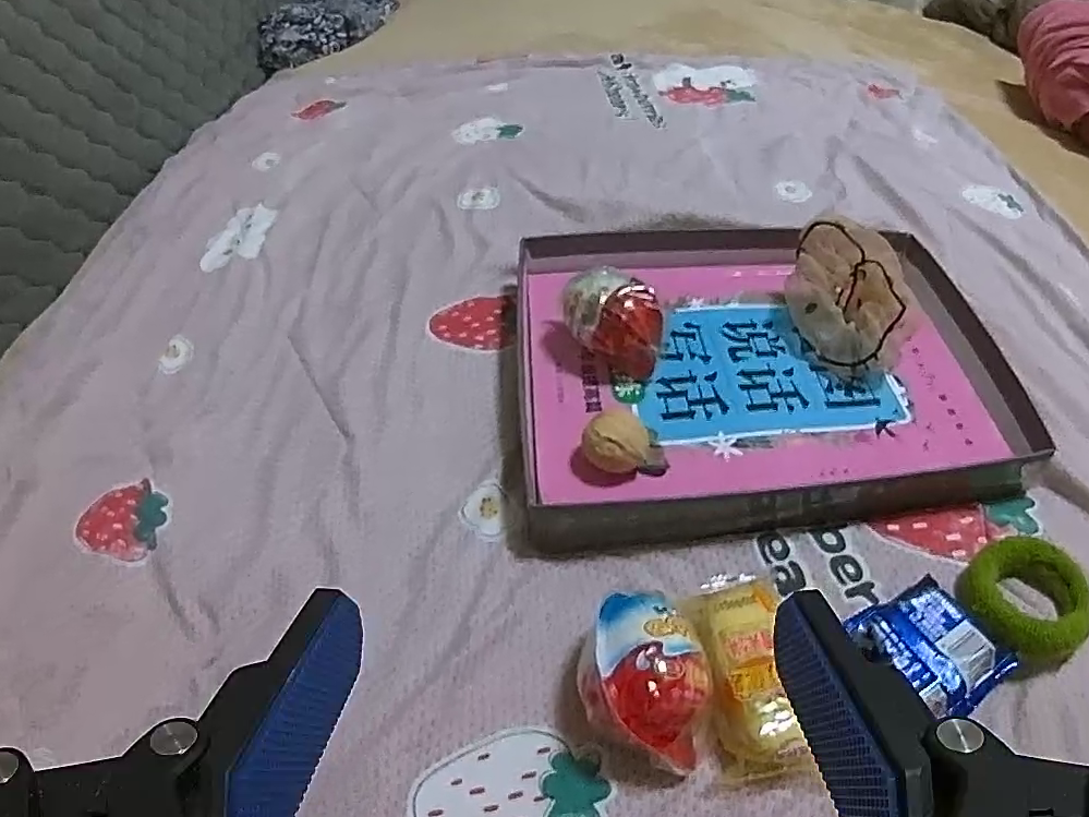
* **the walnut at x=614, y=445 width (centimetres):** 3.4
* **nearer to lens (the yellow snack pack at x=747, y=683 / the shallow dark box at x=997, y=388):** yellow snack pack
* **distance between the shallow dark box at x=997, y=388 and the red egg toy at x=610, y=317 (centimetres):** 25.7
